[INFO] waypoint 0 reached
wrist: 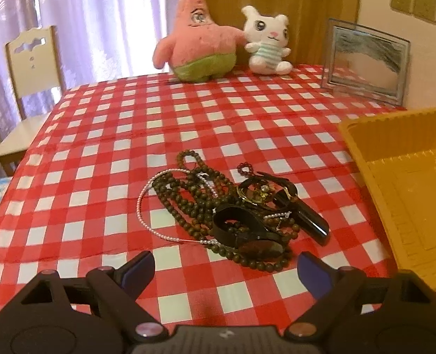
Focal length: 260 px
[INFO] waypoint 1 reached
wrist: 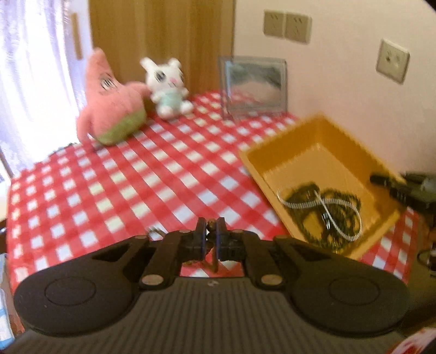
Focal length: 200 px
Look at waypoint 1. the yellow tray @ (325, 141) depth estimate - 39 cm
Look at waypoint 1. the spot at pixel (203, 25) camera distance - 55 cm
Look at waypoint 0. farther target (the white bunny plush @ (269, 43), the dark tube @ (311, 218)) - the white bunny plush
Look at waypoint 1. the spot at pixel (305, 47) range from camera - 48 cm
